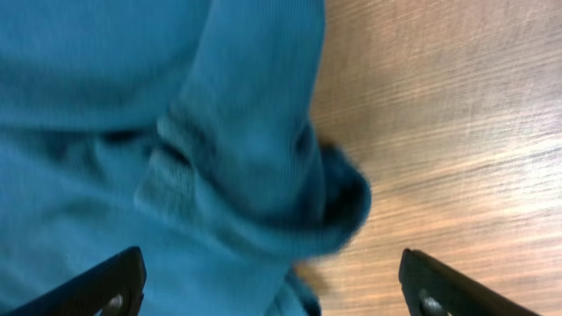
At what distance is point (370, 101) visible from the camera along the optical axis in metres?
0.138

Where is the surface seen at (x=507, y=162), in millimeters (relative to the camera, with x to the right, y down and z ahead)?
(111, 3, 137)

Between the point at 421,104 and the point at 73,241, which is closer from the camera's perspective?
the point at 421,104

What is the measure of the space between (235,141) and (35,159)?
121 mm

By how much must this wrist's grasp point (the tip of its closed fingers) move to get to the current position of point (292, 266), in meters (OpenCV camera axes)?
(0.010, 0.036, 0.090)

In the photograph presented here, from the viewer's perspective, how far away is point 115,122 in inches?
5.90

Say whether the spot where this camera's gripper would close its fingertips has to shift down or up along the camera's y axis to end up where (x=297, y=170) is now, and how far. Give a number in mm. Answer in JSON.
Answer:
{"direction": "up", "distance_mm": 29}

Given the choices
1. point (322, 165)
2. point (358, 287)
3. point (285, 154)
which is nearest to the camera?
point (285, 154)

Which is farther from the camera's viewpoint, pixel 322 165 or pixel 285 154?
pixel 322 165

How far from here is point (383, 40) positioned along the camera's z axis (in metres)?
0.128

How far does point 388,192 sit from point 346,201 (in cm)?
3.0

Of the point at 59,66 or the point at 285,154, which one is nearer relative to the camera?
the point at 285,154

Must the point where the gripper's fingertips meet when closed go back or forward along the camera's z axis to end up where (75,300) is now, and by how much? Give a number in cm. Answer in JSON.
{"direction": "back", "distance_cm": 3.3}

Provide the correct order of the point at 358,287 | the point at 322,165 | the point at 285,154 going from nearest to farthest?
the point at 285,154 < the point at 322,165 < the point at 358,287

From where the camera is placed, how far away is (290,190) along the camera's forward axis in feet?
0.410

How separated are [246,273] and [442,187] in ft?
0.373

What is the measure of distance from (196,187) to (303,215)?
5.1cm

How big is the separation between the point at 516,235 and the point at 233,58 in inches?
6.68

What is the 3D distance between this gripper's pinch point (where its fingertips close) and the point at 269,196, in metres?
0.036

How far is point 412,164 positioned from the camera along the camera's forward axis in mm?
146

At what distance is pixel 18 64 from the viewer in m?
0.156

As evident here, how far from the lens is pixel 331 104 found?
0.142 meters

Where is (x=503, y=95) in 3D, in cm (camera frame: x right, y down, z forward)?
(10.1, -2.8, 12.7)

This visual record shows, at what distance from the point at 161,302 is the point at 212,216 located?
91mm

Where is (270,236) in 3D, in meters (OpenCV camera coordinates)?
(-0.003, 0.036, 0.128)

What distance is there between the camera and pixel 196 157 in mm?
131

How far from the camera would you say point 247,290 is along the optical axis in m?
0.160
